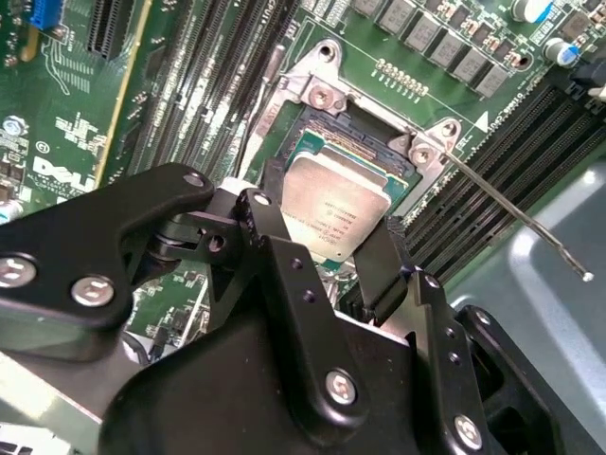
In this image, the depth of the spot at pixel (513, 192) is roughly 160 mm.
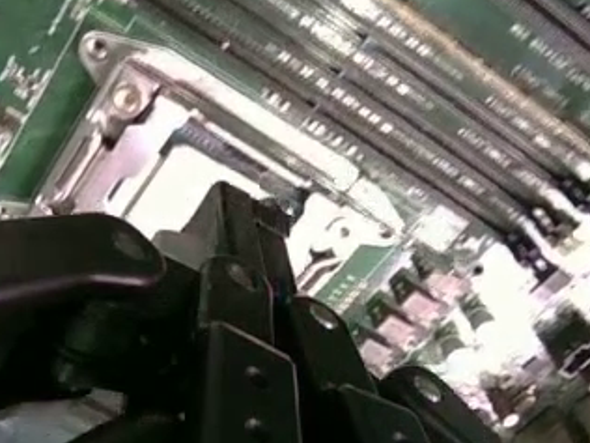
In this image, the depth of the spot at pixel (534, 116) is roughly 204 mm.
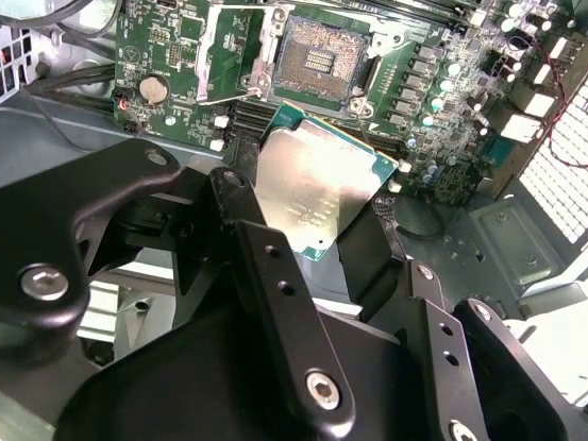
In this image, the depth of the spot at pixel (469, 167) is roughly 351 mm.
